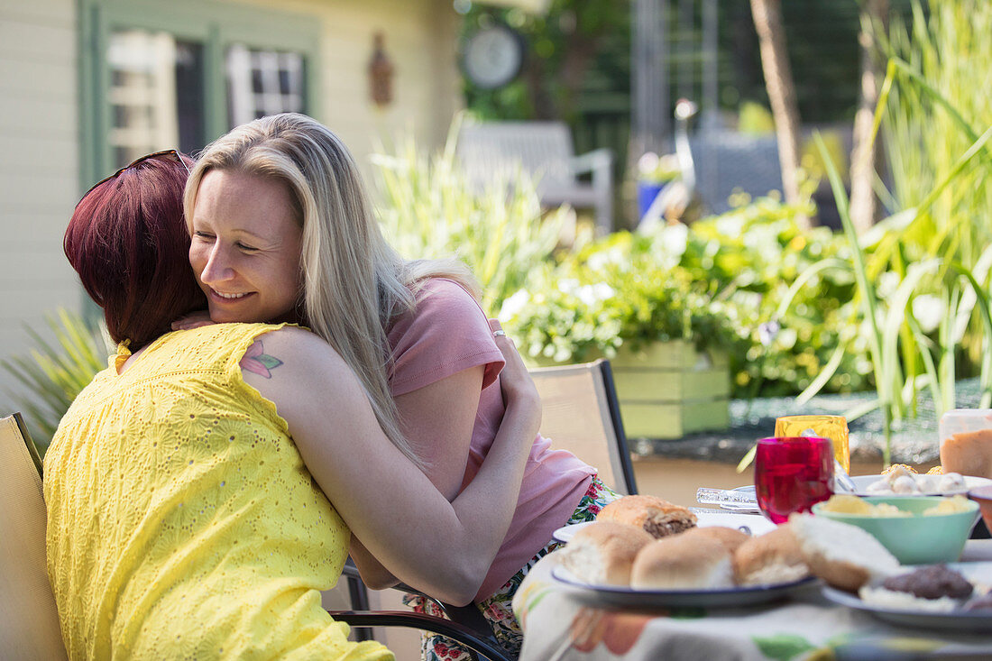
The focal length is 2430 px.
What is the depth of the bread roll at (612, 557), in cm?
252.2
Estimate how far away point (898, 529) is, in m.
2.52
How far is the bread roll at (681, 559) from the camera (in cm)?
245.6
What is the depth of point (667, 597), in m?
2.44
